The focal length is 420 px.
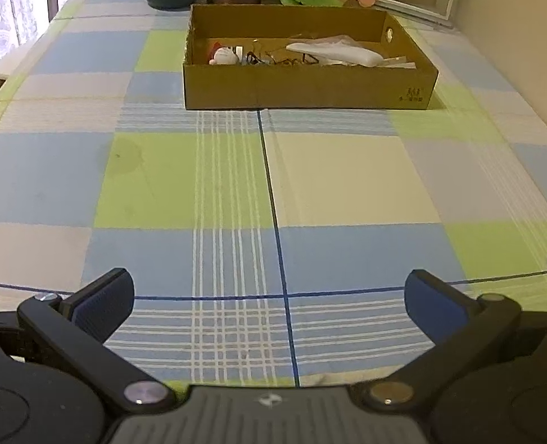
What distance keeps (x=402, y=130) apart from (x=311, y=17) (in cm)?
26.9

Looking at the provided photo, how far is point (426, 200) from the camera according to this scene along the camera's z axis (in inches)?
17.14

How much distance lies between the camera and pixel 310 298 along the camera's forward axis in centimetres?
35.0

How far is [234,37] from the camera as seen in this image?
0.643 metres

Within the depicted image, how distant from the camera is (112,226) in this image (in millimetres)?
379

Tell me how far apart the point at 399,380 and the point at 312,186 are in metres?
0.377

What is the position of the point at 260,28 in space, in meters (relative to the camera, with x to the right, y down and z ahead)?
(-0.021, -0.315, 0.638)

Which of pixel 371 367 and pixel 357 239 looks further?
pixel 357 239

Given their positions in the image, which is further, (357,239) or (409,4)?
(409,4)

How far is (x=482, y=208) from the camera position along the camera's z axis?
1.424 feet

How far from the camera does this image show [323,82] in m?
0.499

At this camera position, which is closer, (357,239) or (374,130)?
(357,239)

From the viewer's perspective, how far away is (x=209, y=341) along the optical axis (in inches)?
12.46

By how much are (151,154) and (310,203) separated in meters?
0.182

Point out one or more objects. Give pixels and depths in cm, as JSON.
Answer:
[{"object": "checked tablecloth", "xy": [326, 173], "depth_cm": 45.2}, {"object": "cardboard box", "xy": [309, 89], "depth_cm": 50.4}]

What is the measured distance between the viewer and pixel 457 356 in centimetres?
7.2

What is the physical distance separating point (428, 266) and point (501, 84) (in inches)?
18.21

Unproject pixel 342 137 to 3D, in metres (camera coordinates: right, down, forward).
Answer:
(0.084, -0.100, 0.495)
